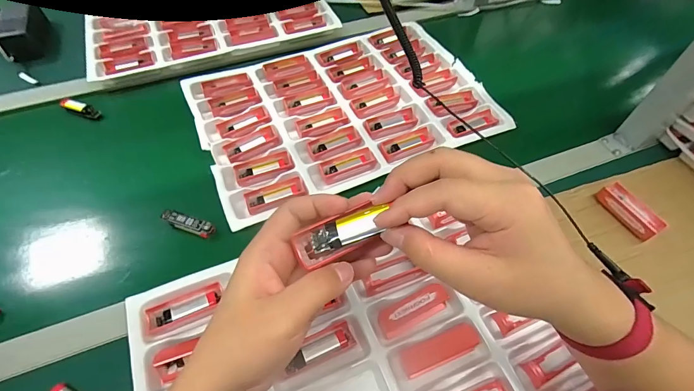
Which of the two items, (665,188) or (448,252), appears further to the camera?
(665,188)

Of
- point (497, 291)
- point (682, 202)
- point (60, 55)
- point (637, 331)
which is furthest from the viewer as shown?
point (60, 55)

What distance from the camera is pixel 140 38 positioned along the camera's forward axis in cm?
69.6

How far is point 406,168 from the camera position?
0.231m

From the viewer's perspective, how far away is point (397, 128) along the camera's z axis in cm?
57.4

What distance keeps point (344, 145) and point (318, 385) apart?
1.078ft

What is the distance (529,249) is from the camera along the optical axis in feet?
0.656

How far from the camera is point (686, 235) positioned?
0.461 meters

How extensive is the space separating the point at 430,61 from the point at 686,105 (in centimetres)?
38.0

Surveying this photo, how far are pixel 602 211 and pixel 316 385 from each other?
16.75 inches

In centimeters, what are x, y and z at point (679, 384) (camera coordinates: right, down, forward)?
(23.0, 13.0, 25.4)

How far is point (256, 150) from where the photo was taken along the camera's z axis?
0.547m

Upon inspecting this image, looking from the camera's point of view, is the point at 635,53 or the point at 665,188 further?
the point at 635,53

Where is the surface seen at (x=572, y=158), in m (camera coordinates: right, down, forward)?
(0.371, -0.061, 0.603)

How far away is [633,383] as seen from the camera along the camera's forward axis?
261mm

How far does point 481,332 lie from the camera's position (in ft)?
1.265

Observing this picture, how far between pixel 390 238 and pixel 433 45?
22.65 inches

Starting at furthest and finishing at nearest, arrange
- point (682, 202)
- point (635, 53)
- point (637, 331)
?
point (635, 53)
point (682, 202)
point (637, 331)

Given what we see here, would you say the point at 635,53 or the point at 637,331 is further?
the point at 635,53

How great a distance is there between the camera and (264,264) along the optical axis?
24.0 centimetres

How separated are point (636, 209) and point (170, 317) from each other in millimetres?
579

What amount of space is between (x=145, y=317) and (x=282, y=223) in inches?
9.47

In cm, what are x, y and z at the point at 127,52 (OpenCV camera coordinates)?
(-40.2, -26.1, 67.3)
